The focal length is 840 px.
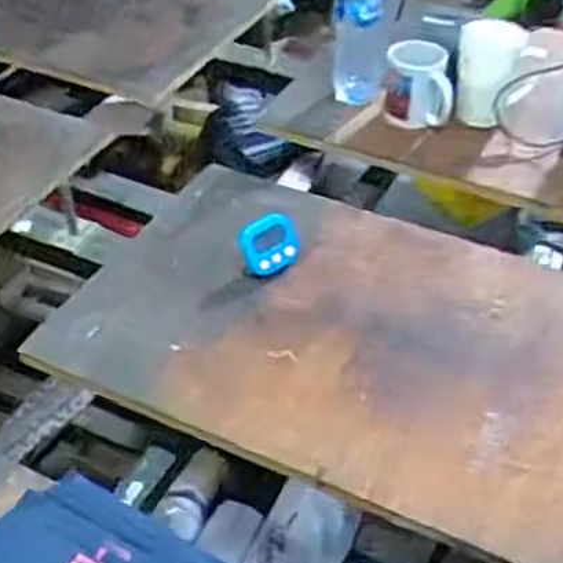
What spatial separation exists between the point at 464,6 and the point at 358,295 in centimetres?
90.1

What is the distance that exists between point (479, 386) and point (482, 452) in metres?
0.093

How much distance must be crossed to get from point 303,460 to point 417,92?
0.668m

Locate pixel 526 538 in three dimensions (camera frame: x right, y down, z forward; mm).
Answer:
(219, 230, 737)

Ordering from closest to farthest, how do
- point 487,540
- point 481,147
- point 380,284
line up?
point 487,540, point 380,284, point 481,147

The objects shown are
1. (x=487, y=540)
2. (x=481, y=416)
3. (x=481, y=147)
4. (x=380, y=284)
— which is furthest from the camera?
(x=481, y=147)

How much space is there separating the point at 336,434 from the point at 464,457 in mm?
125

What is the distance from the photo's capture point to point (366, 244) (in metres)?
1.011

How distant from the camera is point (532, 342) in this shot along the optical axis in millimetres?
910

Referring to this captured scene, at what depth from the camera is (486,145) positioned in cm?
123.6

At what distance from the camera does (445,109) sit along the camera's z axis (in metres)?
1.262

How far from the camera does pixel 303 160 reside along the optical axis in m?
1.913

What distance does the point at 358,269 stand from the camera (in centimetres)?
98.4

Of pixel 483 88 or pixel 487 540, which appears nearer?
pixel 487 540

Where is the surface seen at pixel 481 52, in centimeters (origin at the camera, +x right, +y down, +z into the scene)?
(29.1, -33.2, 123.6)

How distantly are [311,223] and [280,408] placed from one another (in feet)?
0.909

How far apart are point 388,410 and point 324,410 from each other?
0.213 feet

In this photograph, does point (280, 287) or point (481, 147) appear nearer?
point (280, 287)

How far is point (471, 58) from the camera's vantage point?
4.059 ft

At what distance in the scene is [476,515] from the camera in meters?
0.750

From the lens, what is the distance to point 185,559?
26.94 inches

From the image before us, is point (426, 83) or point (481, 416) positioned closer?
point (481, 416)

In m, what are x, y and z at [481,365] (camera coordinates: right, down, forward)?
(0.214, 0.090, 0.892)
